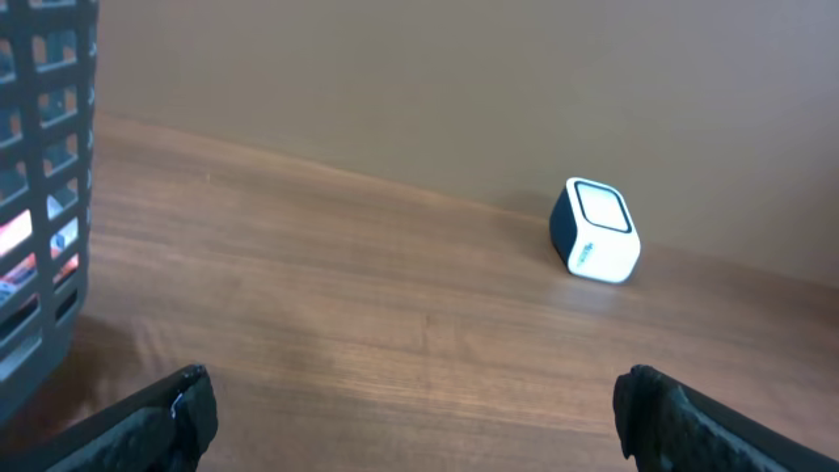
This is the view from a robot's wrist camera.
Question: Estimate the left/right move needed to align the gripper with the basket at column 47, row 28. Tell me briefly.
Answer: Looks like 13.9 centimetres left.

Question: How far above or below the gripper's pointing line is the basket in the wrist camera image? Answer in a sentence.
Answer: Nudge it 7.3 centimetres up.

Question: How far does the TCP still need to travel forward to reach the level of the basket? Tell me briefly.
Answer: Roughly 10.5 centimetres ahead of the tips.

